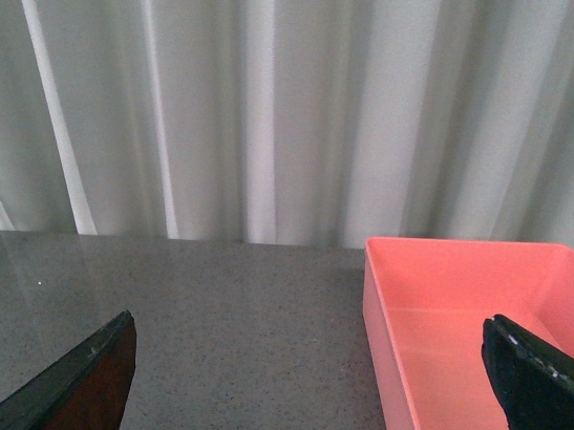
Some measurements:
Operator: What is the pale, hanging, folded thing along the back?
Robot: A curtain
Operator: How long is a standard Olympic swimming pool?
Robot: A standard Olympic swimming pool is 50 metres long.
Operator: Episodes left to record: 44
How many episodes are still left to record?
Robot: There are 44 episodes left to record.
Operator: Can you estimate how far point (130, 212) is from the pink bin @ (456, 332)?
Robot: My estimate is 54.0 centimetres.
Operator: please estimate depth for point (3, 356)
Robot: The camera is 45.8 centimetres from point (3, 356).
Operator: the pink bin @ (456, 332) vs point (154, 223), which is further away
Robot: Point (154, 223) is deeper.
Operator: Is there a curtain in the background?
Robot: Yes, there is.
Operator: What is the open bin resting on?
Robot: The open bin is resting on a dark grey speckled surface.
